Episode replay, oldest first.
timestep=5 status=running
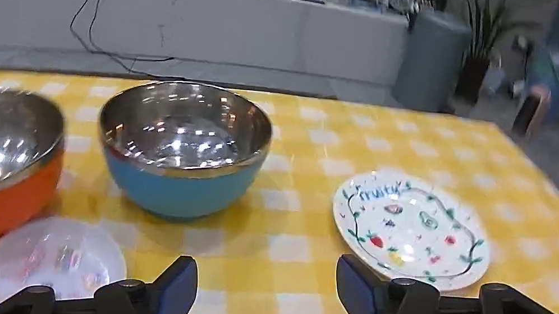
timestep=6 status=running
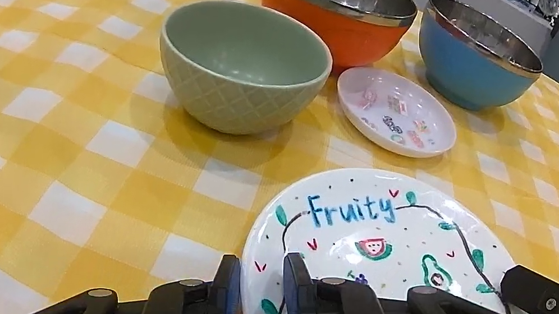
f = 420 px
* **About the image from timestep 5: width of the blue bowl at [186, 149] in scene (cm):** 10
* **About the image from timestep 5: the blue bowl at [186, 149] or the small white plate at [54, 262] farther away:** blue bowl
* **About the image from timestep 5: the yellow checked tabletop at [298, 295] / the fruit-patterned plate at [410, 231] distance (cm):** 12
